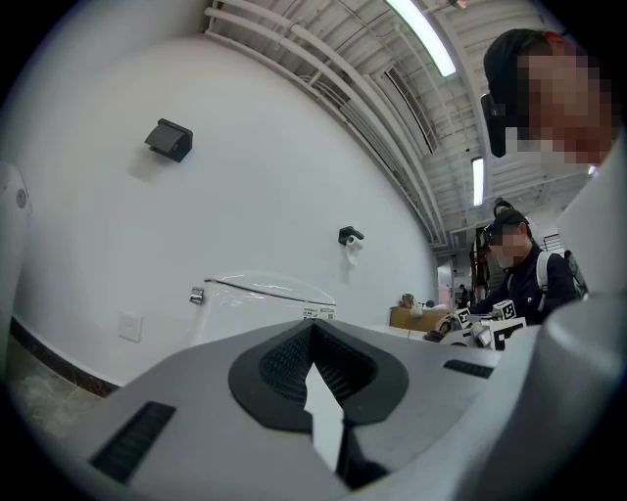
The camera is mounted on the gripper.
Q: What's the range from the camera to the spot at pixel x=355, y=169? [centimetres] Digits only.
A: 134.2
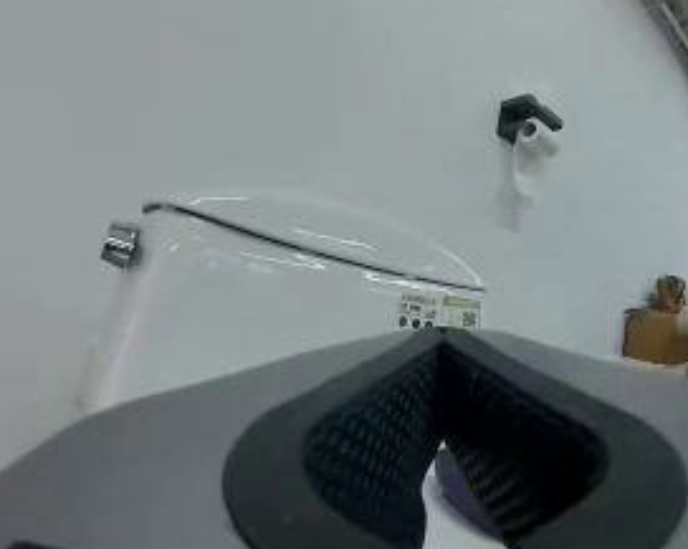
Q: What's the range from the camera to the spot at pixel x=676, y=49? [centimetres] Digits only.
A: 156.7
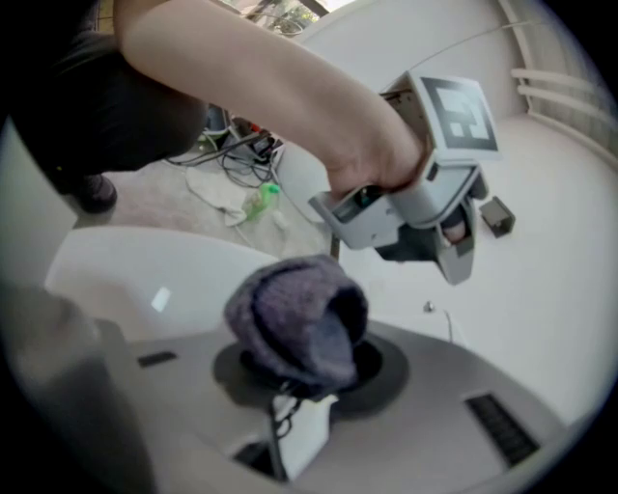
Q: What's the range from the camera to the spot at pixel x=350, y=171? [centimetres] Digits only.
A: 9.4
